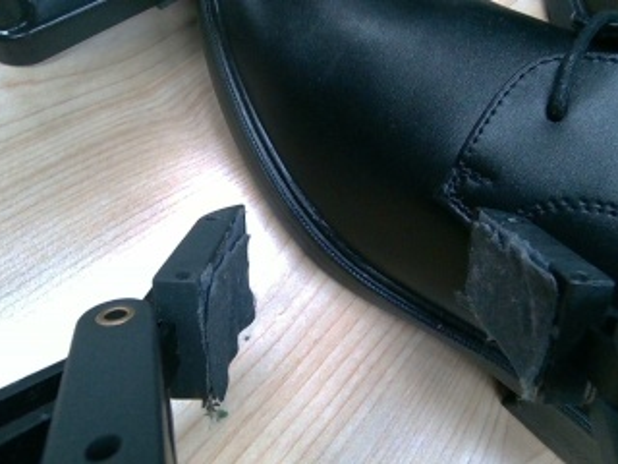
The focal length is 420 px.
What's the depth to the spot at <591, 374>? Report lengths in centimeters. Roughly is fine. Roughly 7 cm from the viewpoint.
I need the actual distance from the spot at <230, 215> to the spot at <561, 124>, not the on-screen one. Report lengths in centimeters. Roughly is fine. The distance is about 8 cm.
Estimate the real-world distance between the spot at <591, 374> and the spot at <396, 273>. Report lengths in centimeters. Roughly is fine. I'd say 7 cm.
What distance separates the spot at <512, 78> from the spot at <263, 277>? Report lengths in centimeters. Roughly is fine. I'd say 10 cm.
